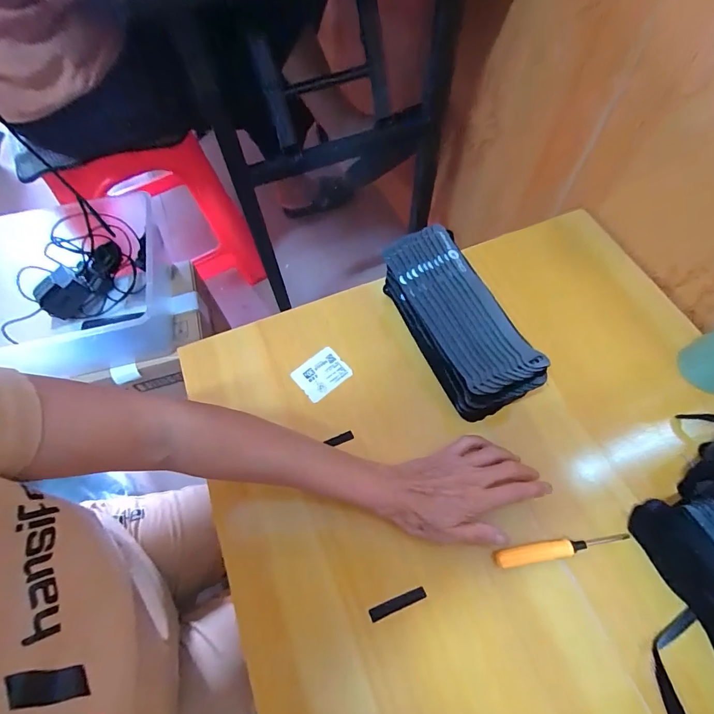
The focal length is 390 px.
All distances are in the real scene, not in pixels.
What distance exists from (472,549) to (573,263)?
0.389 metres

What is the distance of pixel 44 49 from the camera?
596 mm

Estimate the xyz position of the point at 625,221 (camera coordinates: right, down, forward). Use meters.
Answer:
(0.422, -0.213, 0.615)

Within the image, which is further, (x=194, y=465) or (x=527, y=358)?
(x=527, y=358)

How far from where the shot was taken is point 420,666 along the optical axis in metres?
0.350

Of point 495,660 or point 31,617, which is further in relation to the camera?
point 495,660

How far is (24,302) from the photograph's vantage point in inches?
29.22

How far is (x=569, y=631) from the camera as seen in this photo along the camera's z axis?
35.1 cm

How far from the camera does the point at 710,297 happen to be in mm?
440

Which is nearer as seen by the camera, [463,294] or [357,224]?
[463,294]

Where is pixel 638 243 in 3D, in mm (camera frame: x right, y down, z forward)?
(455, -183, 634)

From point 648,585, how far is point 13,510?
0.495m

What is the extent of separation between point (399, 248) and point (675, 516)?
0.366 metres

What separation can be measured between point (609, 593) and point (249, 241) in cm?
107.0

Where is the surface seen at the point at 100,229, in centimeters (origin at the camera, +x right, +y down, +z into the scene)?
(-47.8, -23.6, 72.8)

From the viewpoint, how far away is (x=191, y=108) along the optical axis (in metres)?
0.765

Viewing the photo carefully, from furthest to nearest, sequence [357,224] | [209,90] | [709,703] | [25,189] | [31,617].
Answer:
1. [25,189]
2. [357,224]
3. [209,90]
4. [709,703]
5. [31,617]

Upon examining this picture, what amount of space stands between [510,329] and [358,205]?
0.978 m

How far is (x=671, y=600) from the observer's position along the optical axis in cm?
35.2

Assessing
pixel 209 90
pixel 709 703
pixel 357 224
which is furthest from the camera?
pixel 357 224

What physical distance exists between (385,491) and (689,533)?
26.2cm

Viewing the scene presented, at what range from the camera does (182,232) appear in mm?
1402

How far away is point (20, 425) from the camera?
228 mm
